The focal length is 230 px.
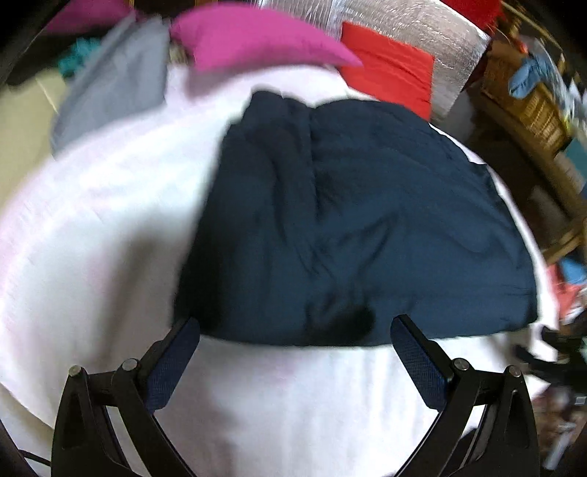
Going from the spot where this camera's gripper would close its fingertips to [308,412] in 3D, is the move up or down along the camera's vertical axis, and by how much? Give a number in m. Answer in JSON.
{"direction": "down", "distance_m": 0.086}

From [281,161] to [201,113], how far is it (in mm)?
248

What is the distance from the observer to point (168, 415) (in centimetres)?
11.3

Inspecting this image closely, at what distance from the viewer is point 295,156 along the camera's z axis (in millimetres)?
182

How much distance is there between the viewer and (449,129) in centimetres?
83.3

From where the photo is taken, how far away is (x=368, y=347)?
0.479 feet

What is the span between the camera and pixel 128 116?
285 millimetres

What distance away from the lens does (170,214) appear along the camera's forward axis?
199mm

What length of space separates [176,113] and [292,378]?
424 mm

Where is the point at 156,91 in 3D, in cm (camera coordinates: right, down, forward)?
(-27.8, -32.4, 30.9)

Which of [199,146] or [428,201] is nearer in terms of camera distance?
[428,201]

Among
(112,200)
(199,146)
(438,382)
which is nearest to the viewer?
(438,382)

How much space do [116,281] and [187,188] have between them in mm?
123

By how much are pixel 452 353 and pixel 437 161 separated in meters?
0.228

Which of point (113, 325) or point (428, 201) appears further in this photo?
point (428, 201)

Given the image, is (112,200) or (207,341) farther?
(112,200)

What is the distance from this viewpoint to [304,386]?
0.477 feet

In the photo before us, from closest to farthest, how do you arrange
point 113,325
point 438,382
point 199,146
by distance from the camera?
point 438,382 < point 113,325 < point 199,146

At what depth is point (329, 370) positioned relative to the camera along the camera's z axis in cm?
15.4

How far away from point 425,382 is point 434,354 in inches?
0.48

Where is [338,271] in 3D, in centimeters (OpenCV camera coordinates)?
(3.0, 1.4, 14.4)

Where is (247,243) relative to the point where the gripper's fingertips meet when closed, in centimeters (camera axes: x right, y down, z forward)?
(-2.8, -3.9, 0.8)

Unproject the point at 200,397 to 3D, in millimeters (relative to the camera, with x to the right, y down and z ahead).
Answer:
(-67, 107, 128)

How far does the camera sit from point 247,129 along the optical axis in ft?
0.654

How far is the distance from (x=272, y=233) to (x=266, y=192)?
0.034 meters

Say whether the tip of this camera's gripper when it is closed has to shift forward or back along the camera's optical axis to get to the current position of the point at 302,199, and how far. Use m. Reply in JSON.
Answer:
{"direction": "forward", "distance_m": 0.030}

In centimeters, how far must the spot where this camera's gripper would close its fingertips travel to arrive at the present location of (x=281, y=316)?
0.9
